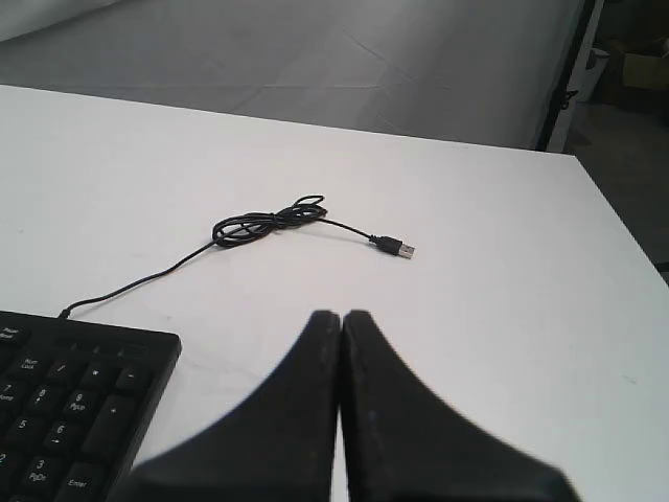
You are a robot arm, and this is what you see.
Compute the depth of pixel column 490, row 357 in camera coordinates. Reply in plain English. Estimated at 34.2 cm.
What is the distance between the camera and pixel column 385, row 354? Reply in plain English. Maybe 9.4 cm.
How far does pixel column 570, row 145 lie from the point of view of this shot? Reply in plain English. About 210.6 cm from the camera.
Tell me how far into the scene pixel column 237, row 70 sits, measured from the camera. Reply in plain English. Estimated at 96.5 cm.
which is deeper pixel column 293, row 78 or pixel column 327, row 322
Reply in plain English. Pixel column 293, row 78 is the farther one.
